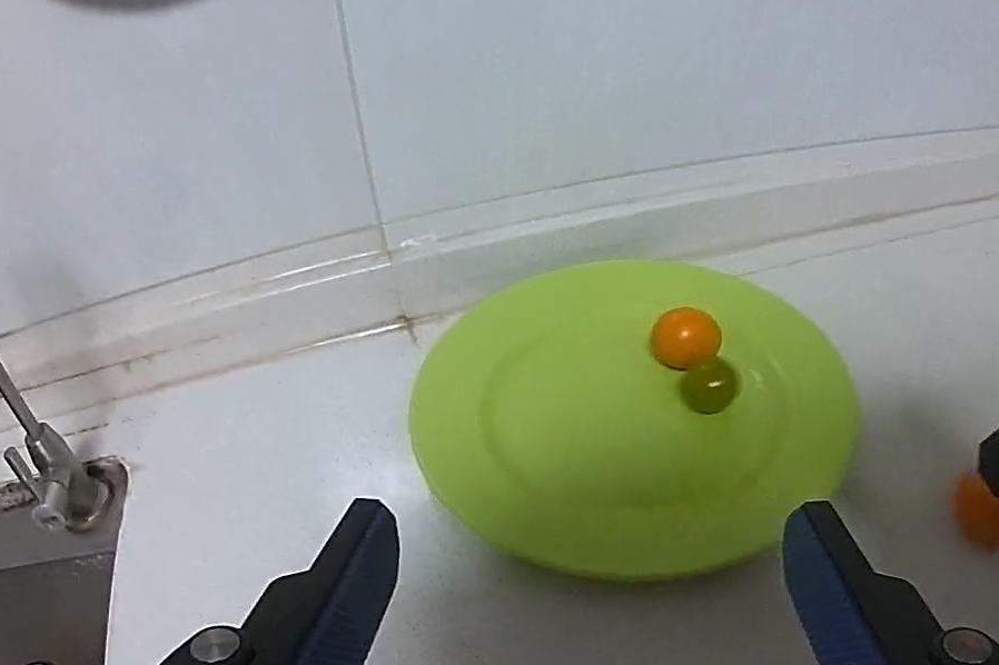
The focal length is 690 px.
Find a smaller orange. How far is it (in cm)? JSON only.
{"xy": [682, 339], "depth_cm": 33.5}
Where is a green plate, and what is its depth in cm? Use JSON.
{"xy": [545, 420], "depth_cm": 33.4}
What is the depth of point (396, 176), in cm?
36.8
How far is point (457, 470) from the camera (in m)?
0.294
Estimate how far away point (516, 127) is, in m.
0.375
